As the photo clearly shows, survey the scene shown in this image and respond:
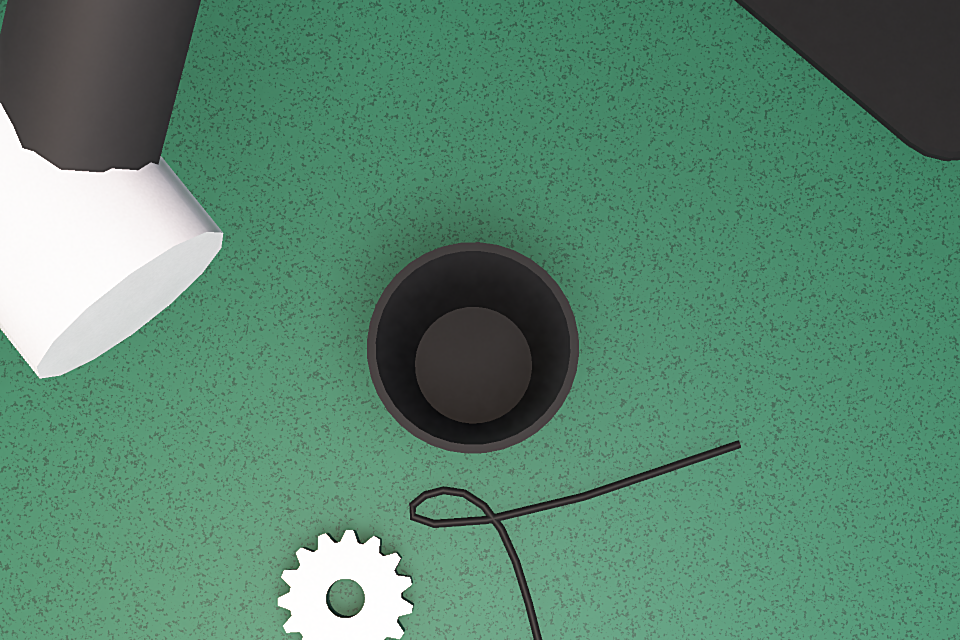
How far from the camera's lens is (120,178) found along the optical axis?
39.8 centimetres

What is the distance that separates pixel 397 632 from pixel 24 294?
11.06 inches

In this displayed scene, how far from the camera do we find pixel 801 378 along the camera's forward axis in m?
0.665

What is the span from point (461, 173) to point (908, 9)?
0.183m

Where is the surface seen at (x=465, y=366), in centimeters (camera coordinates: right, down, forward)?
(-0.5, 1.8, 66.1)

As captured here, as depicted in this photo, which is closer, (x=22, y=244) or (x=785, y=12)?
(x=22, y=244)

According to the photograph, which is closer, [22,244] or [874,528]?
[22,244]

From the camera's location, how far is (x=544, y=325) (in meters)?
0.625

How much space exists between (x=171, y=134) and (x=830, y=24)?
0.843ft

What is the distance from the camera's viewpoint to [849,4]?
0.671 metres

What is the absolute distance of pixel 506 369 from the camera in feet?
2.169

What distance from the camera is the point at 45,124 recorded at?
39.1 centimetres

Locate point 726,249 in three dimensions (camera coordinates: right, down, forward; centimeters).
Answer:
(9.5, -2.7, 67.0)

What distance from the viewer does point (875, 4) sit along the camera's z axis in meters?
0.671

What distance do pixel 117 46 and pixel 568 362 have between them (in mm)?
244

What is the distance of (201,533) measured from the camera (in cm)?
65.8

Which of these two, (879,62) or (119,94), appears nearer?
(119,94)
